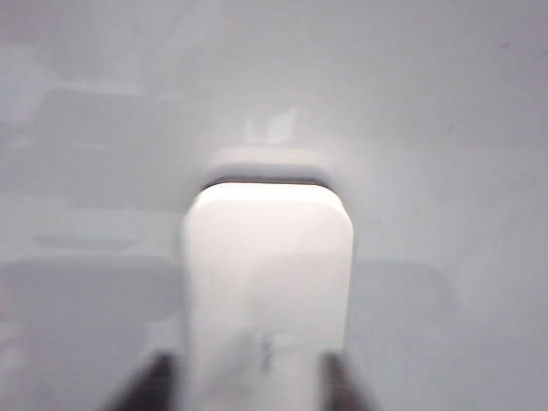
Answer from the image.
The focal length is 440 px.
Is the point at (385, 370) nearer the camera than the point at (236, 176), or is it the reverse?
the point at (236, 176)
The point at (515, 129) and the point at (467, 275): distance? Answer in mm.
63 mm
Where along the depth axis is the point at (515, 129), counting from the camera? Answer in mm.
151 mm
